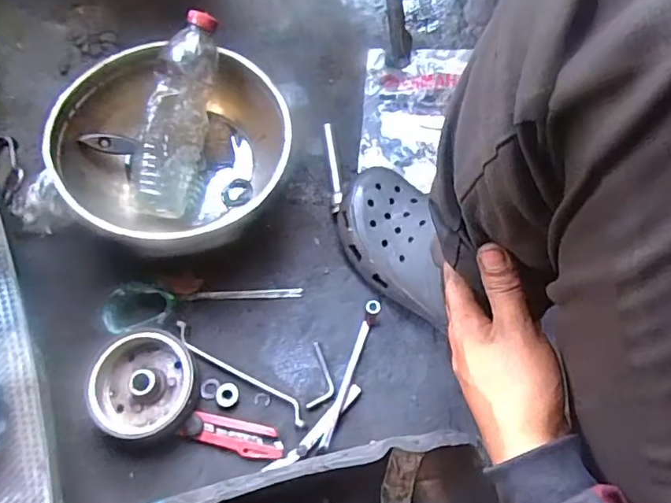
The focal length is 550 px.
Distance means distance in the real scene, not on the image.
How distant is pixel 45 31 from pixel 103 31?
7.3cm

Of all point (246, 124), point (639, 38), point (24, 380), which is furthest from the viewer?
point (246, 124)

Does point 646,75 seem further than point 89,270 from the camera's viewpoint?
No

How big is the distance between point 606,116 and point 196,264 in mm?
507

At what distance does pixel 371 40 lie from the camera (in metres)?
0.75

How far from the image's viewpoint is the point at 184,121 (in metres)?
0.63

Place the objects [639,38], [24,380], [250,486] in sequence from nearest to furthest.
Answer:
[639,38] < [250,486] < [24,380]

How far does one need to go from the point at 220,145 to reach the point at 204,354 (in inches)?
9.81

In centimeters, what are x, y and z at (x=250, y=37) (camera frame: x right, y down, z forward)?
(-11.2, -28.3, 73.1)

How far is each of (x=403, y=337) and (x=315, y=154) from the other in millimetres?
255

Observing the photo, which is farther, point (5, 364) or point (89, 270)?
point (89, 270)

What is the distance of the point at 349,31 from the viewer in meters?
0.76

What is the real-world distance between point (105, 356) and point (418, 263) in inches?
13.81

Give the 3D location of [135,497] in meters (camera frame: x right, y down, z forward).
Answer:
(-0.209, 0.257, 0.571)

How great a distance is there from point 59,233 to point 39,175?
70 mm

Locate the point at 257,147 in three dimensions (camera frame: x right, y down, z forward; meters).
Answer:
(-0.095, -0.128, 0.677)

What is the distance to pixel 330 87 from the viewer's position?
0.73 m

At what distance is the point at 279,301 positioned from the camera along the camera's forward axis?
0.63 meters

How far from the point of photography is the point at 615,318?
23.4 centimetres

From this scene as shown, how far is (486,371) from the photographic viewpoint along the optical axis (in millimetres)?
330

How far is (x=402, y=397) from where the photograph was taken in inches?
23.78

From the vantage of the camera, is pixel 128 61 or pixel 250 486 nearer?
pixel 250 486

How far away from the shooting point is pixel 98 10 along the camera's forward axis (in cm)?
75.4
